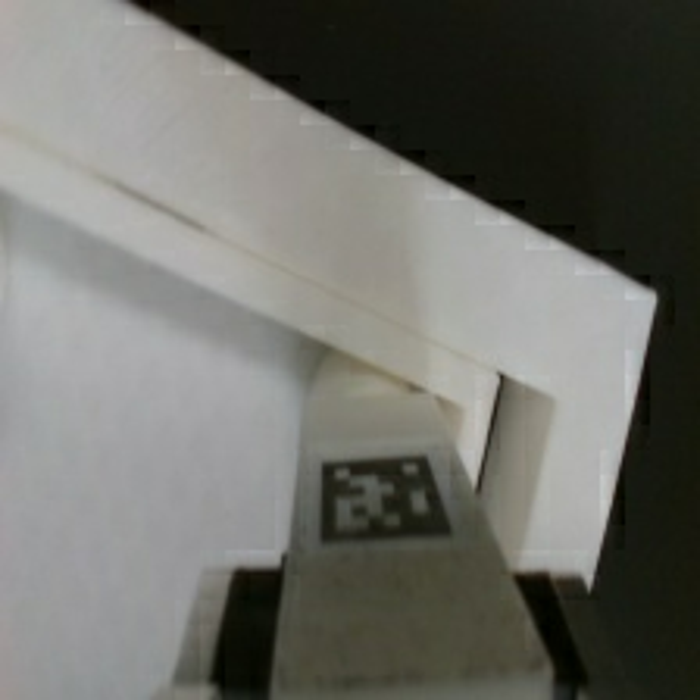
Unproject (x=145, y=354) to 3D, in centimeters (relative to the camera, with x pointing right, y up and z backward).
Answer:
(-5.8, -0.2, -13.6)

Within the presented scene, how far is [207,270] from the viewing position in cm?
10.8

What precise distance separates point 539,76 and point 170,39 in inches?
3.73

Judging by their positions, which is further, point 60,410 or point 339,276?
point 60,410

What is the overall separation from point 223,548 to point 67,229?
65 millimetres

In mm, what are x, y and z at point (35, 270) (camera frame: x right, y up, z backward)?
(-84, 11, -131)

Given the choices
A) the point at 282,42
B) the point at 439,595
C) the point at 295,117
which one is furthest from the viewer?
the point at 282,42

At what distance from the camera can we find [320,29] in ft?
0.426

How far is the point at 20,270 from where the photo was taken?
131 millimetres

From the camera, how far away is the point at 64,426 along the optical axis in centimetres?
13.7

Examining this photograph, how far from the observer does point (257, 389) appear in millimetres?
139

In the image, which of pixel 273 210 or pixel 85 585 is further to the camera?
pixel 85 585

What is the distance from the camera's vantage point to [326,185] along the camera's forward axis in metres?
0.108

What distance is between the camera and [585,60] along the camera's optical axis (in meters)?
0.136

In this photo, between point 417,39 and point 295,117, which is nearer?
point 295,117

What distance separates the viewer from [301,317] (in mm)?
112

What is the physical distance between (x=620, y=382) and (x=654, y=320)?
38 millimetres

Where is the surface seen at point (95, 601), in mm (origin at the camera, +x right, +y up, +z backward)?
(-76, -43, -146)

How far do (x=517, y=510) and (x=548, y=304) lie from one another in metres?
0.034

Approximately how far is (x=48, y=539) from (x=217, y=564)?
0.156ft

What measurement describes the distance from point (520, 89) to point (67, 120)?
0.111m

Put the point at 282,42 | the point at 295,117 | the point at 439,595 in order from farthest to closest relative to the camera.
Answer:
the point at 282,42, the point at 295,117, the point at 439,595

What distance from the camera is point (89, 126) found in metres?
0.103
